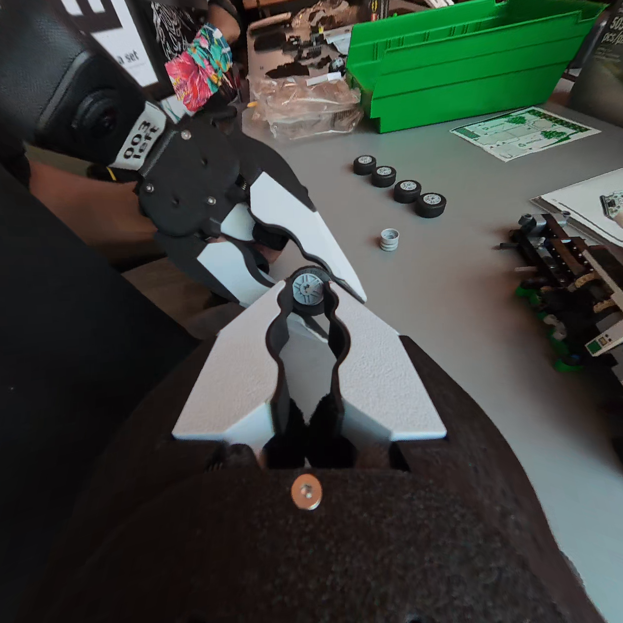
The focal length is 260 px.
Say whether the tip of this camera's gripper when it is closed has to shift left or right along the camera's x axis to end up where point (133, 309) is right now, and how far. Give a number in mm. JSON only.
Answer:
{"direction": "left", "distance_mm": 151}

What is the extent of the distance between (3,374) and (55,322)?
3.9 centimetres

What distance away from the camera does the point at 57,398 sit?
149 millimetres

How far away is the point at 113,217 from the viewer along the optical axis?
0.311 metres

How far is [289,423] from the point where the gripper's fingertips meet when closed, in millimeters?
96

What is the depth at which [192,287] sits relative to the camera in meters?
0.339

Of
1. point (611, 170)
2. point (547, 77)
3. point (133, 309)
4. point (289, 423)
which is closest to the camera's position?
point (289, 423)

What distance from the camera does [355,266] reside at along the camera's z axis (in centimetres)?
26.0

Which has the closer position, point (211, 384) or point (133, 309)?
point (211, 384)

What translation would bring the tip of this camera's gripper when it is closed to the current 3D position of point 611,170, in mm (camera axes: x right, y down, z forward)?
(340, -145, 144)

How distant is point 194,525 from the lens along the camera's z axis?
0.148 ft

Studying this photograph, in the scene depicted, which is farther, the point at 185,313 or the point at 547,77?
the point at 547,77

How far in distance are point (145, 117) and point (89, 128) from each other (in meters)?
0.039

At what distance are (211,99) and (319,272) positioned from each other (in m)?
0.970

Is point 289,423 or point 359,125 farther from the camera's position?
point 359,125

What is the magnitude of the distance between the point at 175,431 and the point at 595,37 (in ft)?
2.497

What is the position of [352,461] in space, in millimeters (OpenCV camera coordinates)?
(25, 90, 157)

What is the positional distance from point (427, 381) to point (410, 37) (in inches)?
26.11

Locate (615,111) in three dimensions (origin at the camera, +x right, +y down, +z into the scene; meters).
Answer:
(0.402, -0.265, 0.346)

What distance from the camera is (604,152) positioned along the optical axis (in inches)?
12.49

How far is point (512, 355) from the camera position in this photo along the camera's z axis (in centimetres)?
18.9

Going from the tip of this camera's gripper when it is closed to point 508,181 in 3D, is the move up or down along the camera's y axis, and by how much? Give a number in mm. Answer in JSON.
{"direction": "up", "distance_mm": 138}

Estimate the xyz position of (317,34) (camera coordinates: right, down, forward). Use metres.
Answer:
(0.020, -0.967, 0.912)

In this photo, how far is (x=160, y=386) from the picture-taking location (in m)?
0.075

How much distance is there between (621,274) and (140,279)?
47.4 centimetres

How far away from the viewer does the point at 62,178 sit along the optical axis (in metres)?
0.284

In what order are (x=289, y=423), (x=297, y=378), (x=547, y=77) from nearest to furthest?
(x=289, y=423)
(x=297, y=378)
(x=547, y=77)
